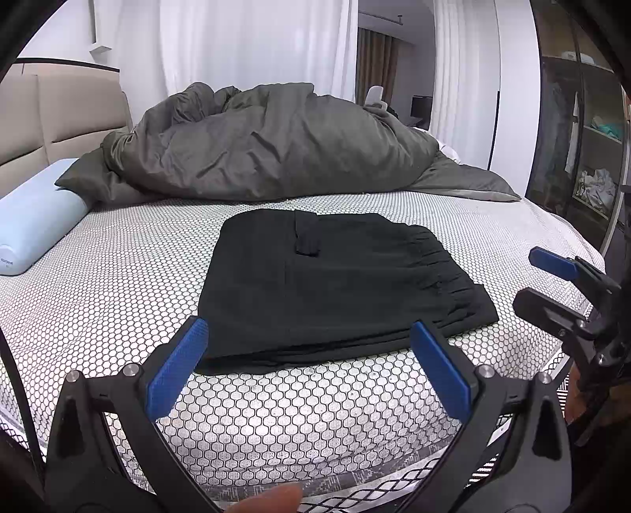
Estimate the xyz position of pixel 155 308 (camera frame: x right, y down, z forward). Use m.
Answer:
(-0.202, 0.072, 0.266)

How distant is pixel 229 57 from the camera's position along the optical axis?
1241mm

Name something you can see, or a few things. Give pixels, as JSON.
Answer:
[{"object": "honeycomb-patterned mattress", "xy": [99, 284]}]

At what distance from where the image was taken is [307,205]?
23.21 inches

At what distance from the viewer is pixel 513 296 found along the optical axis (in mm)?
319

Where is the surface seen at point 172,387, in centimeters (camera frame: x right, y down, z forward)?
(-4.9, 4.8, 6.7)

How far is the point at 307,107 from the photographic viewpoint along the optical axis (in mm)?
606

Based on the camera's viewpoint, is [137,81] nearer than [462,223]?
No

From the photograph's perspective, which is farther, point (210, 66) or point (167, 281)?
point (210, 66)

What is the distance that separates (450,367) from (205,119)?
808 millimetres

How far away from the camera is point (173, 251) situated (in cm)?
38.3

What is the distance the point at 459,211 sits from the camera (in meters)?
0.628

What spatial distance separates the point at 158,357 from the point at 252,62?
1892 millimetres

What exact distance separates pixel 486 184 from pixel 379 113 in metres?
0.506

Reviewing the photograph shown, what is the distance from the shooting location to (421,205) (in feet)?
2.105

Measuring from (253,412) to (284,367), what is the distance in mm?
54

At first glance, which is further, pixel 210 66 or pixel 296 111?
pixel 210 66

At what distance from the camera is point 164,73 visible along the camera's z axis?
1.163m
